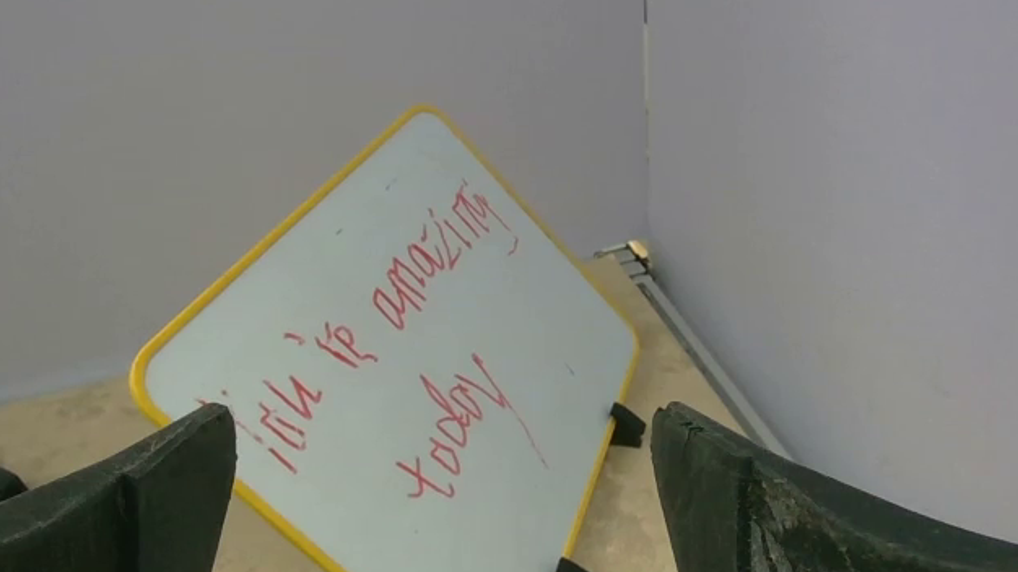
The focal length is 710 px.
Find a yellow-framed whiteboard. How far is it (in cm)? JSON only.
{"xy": [400, 382], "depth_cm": 43.0}
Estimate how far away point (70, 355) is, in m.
0.776
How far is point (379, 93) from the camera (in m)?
0.671
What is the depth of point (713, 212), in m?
0.613
